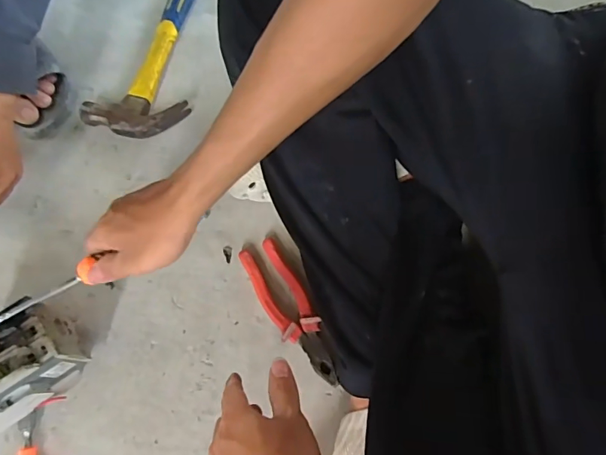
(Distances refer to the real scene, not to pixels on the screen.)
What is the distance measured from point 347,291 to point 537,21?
0.975 feet

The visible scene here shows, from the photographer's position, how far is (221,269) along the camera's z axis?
53.9cm

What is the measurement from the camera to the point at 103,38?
61.3cm

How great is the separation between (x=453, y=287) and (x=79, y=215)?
0.453m

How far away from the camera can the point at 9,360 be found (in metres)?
0.402

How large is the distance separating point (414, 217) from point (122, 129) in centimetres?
37.2

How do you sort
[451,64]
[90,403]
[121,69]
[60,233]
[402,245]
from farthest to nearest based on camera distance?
1. [121,69]
2. [60,233]
3. [90,403]
4. [402,245]
5. [451,64]

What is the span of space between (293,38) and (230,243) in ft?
1.011

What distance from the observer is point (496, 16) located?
15.30 inches

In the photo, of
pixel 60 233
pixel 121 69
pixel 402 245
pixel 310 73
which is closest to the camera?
pixel 310 73

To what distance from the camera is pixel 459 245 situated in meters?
0.460

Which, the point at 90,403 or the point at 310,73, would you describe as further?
the point at 90,403

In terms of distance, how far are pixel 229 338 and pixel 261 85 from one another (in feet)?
1.037

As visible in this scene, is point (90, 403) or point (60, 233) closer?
point (90, 403)

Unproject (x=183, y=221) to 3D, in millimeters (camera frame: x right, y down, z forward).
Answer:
(-95, -5, 354)

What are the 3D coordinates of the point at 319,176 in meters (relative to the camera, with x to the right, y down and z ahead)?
(0.014, -0.044, 0.389)

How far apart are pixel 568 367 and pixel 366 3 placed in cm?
28.3

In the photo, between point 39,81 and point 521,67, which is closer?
point 521,67

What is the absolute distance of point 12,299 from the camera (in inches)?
20.15

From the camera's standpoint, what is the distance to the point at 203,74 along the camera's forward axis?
61.7 centimetres

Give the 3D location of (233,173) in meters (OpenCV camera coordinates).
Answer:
(-0.054, -0.040, 0.341)

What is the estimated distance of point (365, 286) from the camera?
0.431m

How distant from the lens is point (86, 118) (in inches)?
22.37
